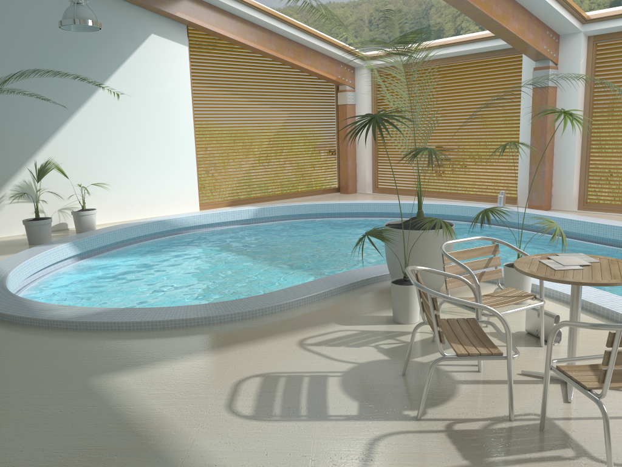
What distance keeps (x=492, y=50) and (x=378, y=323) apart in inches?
320

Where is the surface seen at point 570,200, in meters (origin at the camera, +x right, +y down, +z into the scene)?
(4.63, -0.59, 9.62)

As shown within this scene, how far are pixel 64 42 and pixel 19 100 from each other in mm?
1257

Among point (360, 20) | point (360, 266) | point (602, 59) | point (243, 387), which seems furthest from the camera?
point (360, 20)

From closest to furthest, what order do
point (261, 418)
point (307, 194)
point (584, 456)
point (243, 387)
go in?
point (584, 456) → point (261, 418) → point (243, 387) → point (307, 194)

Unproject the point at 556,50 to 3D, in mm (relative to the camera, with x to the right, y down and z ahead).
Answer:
(4248, -3164, 9336)

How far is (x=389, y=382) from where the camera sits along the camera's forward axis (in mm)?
3329

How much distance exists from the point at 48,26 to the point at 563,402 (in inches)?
366

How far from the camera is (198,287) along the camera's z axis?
21.4 feet

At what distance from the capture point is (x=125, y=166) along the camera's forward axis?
1001 cm

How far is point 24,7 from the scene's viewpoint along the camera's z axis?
28.3 ft

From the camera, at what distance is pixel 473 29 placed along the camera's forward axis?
16.7m

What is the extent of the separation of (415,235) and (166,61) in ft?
24.2

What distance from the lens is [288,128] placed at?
42.6 ft

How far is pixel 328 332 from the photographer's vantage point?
4.20 meters

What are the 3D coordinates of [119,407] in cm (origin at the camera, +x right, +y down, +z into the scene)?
(-111, 101, 313)

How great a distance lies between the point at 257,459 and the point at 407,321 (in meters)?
2.05

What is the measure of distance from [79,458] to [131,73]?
8559 mm

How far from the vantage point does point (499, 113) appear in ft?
35.8

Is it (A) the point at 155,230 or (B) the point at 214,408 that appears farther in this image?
(A) the point at 155,230

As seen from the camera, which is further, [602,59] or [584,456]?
[602,59]

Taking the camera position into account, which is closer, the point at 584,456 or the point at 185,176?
the point at 584,456

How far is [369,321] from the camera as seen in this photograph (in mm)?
4416
